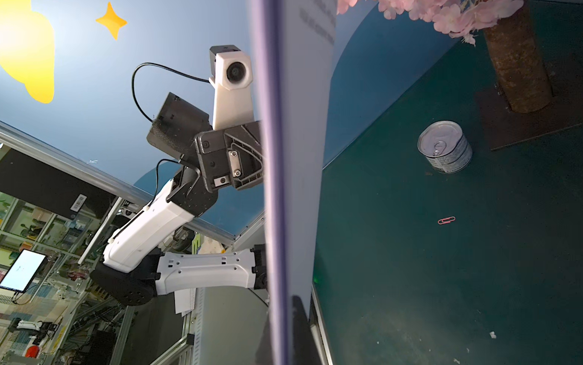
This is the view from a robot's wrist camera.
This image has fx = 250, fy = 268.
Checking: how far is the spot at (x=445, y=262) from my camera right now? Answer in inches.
17.9
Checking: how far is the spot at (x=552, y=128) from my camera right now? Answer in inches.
16.9
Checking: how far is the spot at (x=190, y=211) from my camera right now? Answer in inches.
16.0
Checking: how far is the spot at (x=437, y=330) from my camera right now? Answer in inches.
16.5
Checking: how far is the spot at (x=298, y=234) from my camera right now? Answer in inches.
3.4
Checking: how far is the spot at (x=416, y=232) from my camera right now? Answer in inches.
20.1
